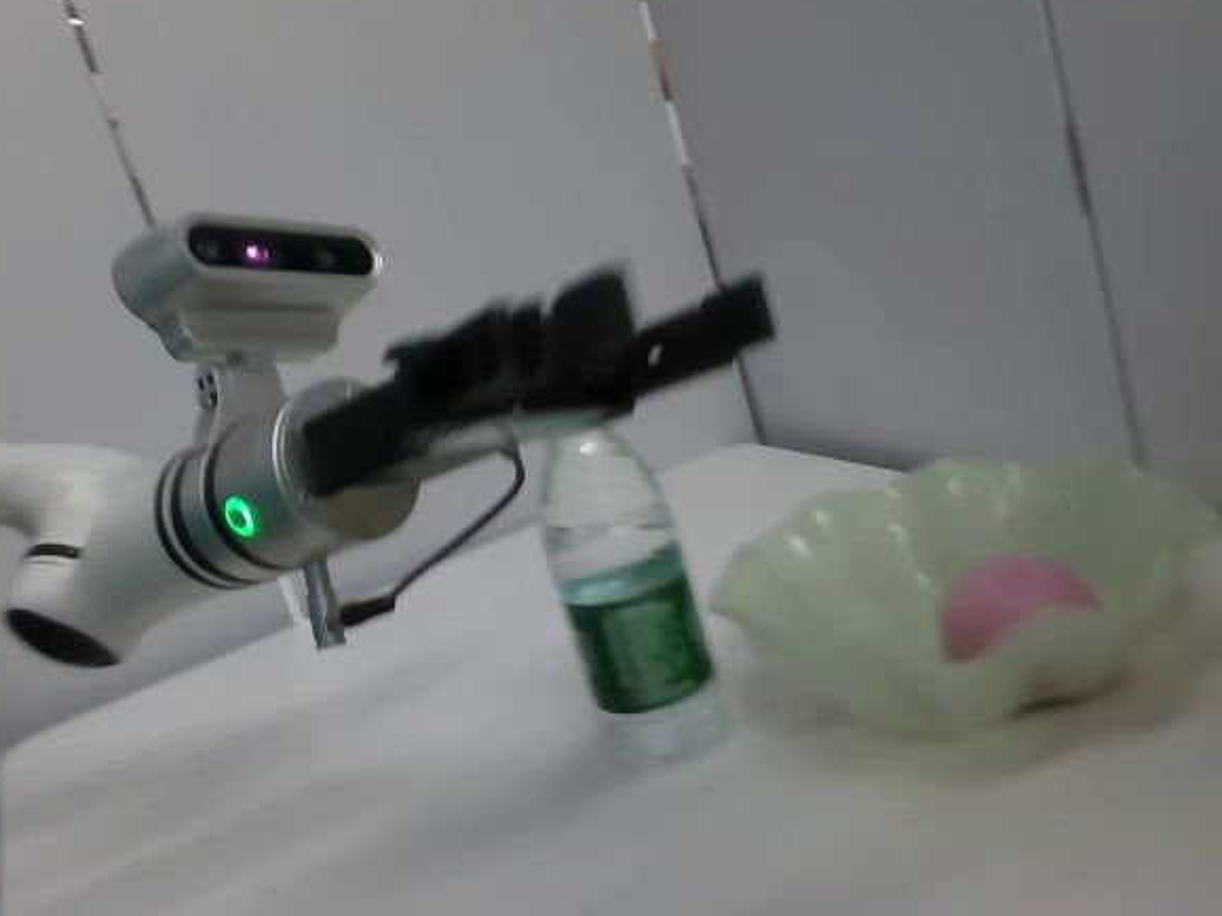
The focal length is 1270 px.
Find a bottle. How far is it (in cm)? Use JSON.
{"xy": [611, 537], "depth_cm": 55.3}
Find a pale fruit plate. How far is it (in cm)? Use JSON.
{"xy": [957, 598], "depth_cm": 54.3}
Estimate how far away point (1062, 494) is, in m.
0.63
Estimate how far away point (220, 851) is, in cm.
61.8
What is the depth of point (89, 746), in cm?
80.8
